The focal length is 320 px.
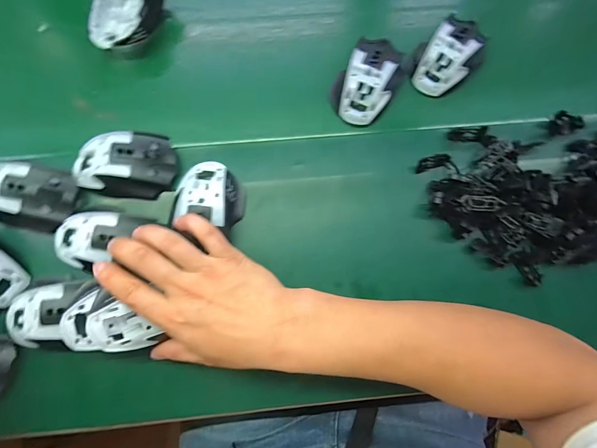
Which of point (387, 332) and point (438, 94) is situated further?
point (438, 94)

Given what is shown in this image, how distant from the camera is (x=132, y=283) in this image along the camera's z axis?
0.879ft

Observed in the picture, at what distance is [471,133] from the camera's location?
1.219ft

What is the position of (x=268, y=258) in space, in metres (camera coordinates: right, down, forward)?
(-0.034, 0.040, 0.366)

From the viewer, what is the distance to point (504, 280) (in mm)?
353

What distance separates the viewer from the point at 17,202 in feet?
1.10

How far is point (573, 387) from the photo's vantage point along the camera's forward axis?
0.734 feet

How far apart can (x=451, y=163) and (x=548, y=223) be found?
12.1cm

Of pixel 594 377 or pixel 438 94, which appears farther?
pixel 438 94

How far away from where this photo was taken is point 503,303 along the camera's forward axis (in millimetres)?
354

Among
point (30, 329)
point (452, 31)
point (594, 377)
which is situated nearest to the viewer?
point (594, 377)

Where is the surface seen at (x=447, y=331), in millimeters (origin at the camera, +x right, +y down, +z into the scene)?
(120, 86, 249)

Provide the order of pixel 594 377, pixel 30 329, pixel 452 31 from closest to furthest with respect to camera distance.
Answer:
pixel 594 377 < pixel 30 329 < pixel 452 31

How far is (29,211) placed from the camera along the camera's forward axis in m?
0.34

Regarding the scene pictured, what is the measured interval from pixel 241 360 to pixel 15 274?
275 mm

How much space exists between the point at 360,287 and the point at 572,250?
240 millimetres

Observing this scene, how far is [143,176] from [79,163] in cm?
8.2

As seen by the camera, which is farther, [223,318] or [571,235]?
[571,235]

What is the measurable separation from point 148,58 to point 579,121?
539mm

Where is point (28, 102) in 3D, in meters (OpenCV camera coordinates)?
(-0.710, -0.319, 0.853)

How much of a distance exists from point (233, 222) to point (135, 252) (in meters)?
0.12

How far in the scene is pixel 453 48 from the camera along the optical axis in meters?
0.38

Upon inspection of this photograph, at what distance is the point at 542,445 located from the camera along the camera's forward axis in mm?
242
